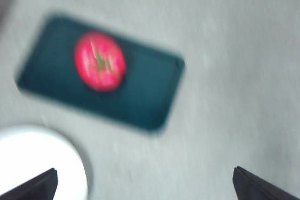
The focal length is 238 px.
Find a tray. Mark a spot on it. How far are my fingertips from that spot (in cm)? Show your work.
Where the fingertips would meet: at (147, 174), depth: about 12.3 cm
Tray: at (146, 92), depth: about 42.6 cm
Forward = object depth - fingertip depth = 42.6 - 12.3 = 30.3 cm
Right of the fingertips: about 0.1 cm
Down from the fingertips: about -7.4 cm
Total distance = sqrt(forward^2 + right^2 + down^2) = sqrt(30.3^2 + 0.1^2 + (-7.4)^2) = 31.2 cm
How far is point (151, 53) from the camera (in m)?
0.44
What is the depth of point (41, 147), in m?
0.39
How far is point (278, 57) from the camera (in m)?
0.47
